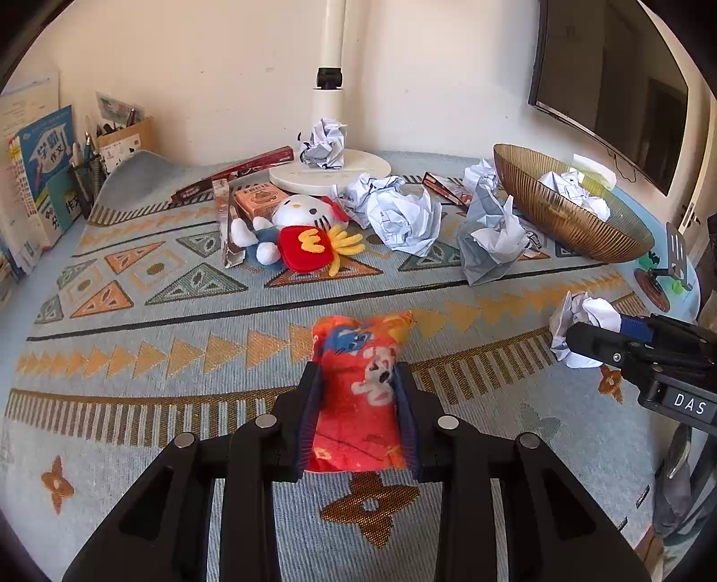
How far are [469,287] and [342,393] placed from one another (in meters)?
0.143

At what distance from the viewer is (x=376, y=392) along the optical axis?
0.102 metres

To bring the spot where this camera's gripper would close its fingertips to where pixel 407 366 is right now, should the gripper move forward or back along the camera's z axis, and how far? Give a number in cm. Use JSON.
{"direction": "back", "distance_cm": 2.2}

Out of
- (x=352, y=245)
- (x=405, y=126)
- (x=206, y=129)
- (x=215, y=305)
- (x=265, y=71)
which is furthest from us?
(x=405, y=126)

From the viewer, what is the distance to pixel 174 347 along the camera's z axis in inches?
5.74

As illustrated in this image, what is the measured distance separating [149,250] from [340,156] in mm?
244

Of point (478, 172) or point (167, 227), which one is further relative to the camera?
point (478, 172)

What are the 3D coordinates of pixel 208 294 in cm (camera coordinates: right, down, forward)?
(-10.6, -0.3, 17.9)

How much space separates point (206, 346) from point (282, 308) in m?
0.056

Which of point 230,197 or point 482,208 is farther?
point 230,197

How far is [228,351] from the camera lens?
0.149 m

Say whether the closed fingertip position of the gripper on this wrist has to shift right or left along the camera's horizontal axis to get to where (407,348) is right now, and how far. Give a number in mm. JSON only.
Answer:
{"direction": "right", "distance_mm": 31}

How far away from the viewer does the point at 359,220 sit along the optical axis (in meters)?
0.242

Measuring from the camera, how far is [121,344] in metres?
0.140

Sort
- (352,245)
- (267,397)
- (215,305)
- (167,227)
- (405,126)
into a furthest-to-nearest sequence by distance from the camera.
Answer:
1. (405,126)
2. (167,227)
3. (352,245)
4. (215,305)
5. (267,397)

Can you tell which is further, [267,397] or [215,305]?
[215,305]

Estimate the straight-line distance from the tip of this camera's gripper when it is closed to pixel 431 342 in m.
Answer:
0.058

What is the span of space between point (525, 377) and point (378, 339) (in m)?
0.108

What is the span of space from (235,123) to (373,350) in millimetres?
411

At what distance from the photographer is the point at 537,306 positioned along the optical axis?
0.191 m

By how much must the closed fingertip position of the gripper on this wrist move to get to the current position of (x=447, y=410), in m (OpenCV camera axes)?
(0.049, 0.024, 0.002)

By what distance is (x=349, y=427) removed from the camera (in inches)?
3.72

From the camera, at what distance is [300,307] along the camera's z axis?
0.580 ft

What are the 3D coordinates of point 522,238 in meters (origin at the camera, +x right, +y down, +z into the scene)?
(0.120, -0.044, 0.170)

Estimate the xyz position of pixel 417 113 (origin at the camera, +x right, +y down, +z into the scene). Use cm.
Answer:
(10.4, -31.2, 38.0)

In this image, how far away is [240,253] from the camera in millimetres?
200

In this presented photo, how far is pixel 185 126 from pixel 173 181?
0.304 feet
